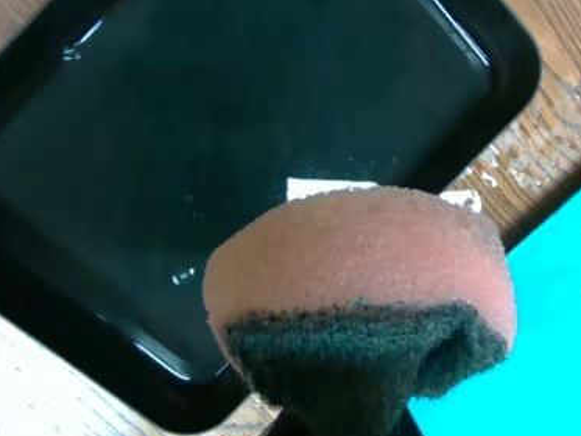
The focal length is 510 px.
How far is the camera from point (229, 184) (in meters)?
0.279

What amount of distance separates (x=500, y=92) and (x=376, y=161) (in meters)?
0.078

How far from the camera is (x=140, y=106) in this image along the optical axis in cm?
26.7

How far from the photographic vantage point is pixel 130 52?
0.262 m

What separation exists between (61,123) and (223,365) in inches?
6.12

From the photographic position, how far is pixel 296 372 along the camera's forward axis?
7.1 centimetres

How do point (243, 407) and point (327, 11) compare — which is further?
point (243, 407)

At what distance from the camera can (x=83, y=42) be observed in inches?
10.19

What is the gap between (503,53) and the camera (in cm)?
25.9

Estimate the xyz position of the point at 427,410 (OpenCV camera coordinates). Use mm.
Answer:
(88, 123, 316)

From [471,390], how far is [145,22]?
11.29 inches

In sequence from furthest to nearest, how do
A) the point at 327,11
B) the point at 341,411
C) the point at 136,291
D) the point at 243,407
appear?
the point at 243,407 > the point at 136,291 > the point at 327,11 > the point at 341,411

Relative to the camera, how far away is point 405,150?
28.2cm

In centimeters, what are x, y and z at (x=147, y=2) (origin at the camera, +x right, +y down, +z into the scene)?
(-7.0, -10.7, 25.8)

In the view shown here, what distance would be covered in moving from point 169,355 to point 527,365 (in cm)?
22.5

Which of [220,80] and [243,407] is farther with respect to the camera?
[243,407]

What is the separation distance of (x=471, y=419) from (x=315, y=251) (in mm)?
300

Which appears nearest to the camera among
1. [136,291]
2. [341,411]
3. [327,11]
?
[341,411]

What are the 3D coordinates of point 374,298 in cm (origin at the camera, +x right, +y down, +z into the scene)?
(1.2, 1.1, 7.0)

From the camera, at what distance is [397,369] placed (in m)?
0.068

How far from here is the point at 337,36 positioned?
0.880 feet

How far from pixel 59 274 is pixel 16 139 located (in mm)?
72
